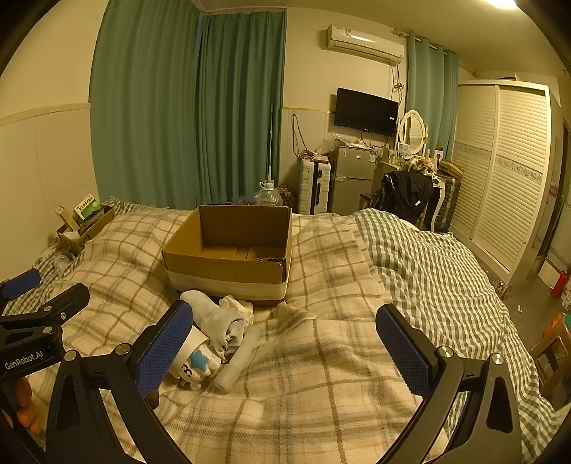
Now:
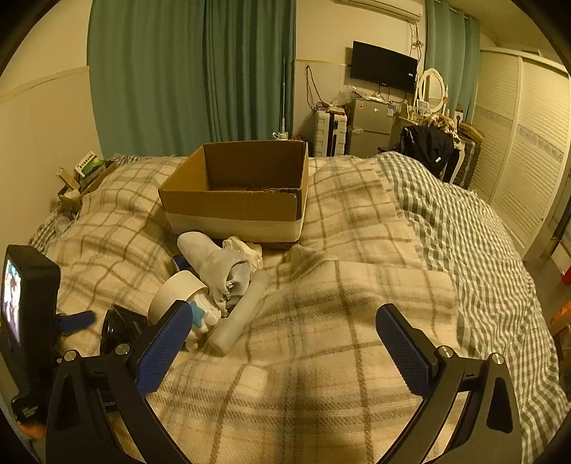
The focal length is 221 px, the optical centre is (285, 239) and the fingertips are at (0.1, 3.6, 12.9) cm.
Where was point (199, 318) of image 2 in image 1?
[203, 364]
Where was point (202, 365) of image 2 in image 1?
[211, 401]
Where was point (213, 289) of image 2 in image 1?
[213, 340]
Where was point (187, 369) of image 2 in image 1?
[199, 404]
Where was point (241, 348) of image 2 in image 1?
[240, 387]
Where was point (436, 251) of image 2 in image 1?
[404, 301]
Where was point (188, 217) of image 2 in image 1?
[189, 277]
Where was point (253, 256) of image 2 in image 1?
[246, 313]
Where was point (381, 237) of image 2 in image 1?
[354, 295]
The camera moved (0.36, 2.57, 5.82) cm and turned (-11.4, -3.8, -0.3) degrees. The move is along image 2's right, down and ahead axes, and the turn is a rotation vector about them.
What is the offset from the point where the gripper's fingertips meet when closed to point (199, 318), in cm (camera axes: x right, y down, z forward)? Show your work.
Same point in image 1: (203, 364)
Lens distortion: too large to triangulate
Depth by eye ≈ 20.5 cm
Right of the camera ≈ -8.9 cm
Down from the camera ≈ 8.2 cm
Offset = (right, down, depth) − fingertips = (-8.9, 8.2, 20.5) − (0.1, 3.6, 12.9) = (-9.0, 4.6, 7.6) cm
Between the fingers? no
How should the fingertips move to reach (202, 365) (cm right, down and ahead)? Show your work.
Same point in image 1: (211, 401)
Lens distortion: too large to triangulate
Depth by eye ≈ 15.7 cm
Right of the camera ≈ -7.2 cm
Down from the camera ≈ 10.8 cm
Offset = (right, down, depth) − fingertips = (-7.2, 10.8, 15.7) − (0.1, 3.6, 12.9) = (-7.3, 7.2, 2.8) cm
Between the fingers? no
